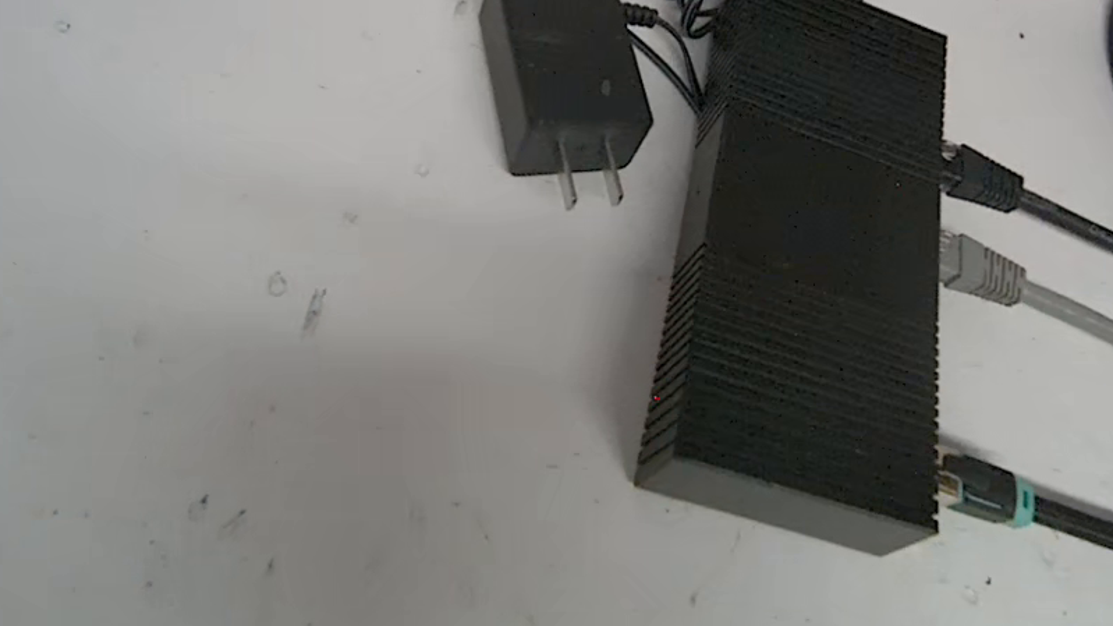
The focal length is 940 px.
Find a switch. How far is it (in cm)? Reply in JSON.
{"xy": [812, 257], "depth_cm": 23.6}
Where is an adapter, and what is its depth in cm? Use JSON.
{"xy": [564, 75], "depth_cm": 24.1}
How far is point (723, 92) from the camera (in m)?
0.251
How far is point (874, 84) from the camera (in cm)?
27.0
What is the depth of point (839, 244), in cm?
24.1
